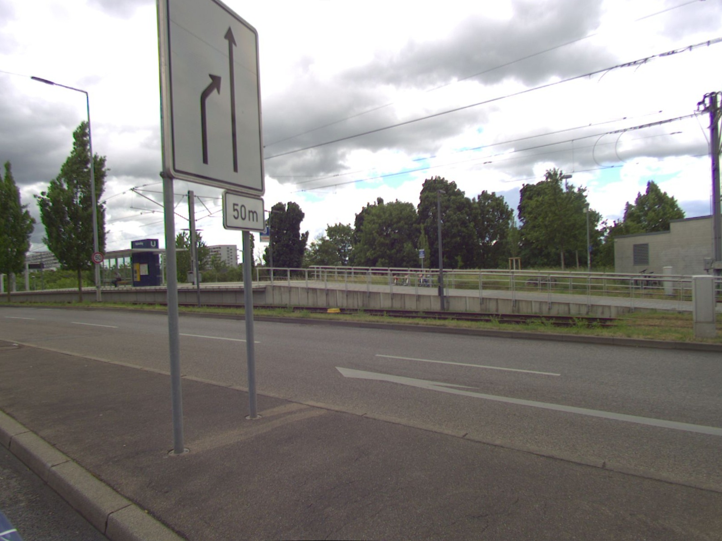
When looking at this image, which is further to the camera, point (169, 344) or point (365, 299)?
point (365, 299)

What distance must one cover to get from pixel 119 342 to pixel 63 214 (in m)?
17.7

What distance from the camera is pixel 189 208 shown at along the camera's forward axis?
30.4 m

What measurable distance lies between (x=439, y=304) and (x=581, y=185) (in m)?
18.0

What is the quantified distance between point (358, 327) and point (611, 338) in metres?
5.89

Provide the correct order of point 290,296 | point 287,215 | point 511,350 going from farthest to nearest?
point 287,215 > point 290,296 > point 511,350

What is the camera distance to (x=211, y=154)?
12.0 ft

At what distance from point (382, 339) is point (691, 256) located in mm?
24021

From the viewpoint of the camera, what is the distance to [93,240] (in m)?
24.7

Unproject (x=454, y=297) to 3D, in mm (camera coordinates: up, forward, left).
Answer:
(-1022, 18075, -3668)

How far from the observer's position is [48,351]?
813cm

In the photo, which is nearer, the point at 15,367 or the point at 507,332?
the point at 15,367

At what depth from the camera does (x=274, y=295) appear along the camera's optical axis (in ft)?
76.9

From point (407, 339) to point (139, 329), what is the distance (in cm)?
801

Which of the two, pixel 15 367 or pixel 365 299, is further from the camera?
pixel 365 299

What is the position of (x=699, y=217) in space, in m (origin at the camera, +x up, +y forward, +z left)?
(2.80, 25.84, -18.28)

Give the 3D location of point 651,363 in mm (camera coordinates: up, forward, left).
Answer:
(-1383, 7269, -4446)

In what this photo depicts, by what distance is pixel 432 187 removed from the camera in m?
46.1

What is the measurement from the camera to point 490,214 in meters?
47.3

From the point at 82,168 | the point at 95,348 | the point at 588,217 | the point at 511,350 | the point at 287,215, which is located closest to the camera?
the point at 511,350

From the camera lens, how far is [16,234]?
30580mm

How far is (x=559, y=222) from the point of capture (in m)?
30.4

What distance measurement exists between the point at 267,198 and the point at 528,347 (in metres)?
6.41
